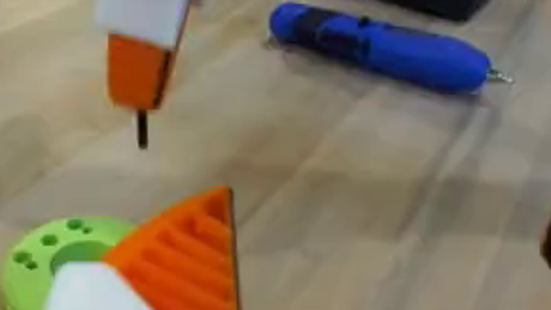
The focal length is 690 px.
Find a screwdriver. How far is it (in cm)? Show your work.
Position in the image: (432, 61)
Edge pixels: (269, 20), (512, 81)
Span in the image = √((512 − 269)² + (81 − 20)²) = 251 px
Physical span ≈ 23.5 cm
Distance = focal length × physical span ÷ span in the image = 690 × 23.5 ÷ 251 = 64.6 cm
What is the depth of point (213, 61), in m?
0.635
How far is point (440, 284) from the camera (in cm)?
42.0
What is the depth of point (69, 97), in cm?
56.2
